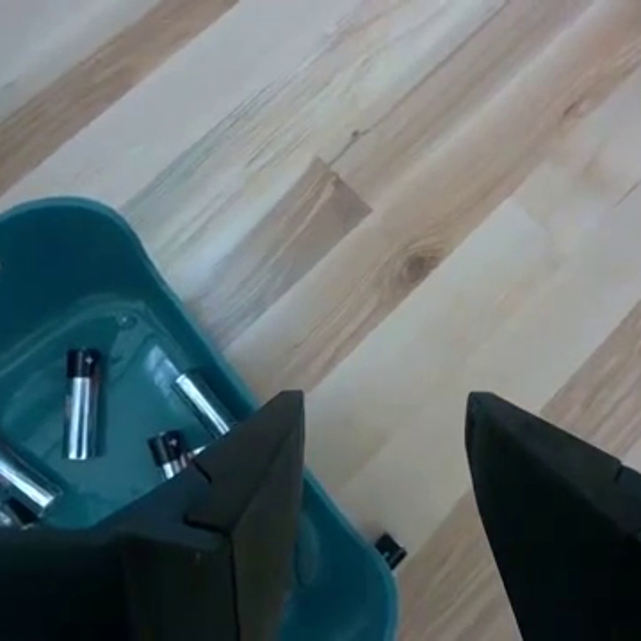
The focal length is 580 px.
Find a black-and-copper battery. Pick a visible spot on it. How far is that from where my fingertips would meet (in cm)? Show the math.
Where the fingertips would meet: at (385, 427), depth ≈ 11.0 cm
Black-and-copper battery: at (82, 362), depth ≈ 26.8 cm
Ahead = object depth − fingertip depth = 26.8 − 11.0 = 15.8 cm
Right of the fingertips ≈ -12.6 cm
Down from the fingertips ≈ -0.3 cm
Distance = √(ahead² + right² + down²) = √(15.8² + (-12.6)² + (-0.3)²) = 20.2 cm
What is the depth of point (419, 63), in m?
0.310
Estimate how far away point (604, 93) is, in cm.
31.6
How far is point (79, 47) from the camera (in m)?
0.296
